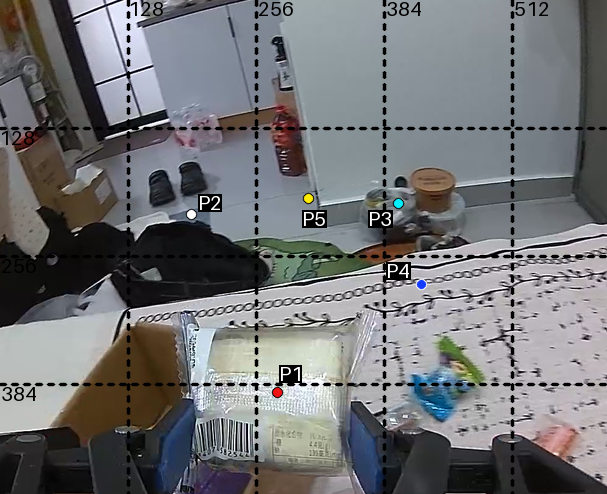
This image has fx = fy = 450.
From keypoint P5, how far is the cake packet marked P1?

around 158.1 cm

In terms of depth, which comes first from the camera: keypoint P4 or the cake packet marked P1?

the cake packet marked P1

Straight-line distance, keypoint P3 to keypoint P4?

around 87.4 cm

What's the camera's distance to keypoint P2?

around 175.3 cm

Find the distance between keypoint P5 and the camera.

around 169.5 cm

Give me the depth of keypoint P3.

around 130.5 cm

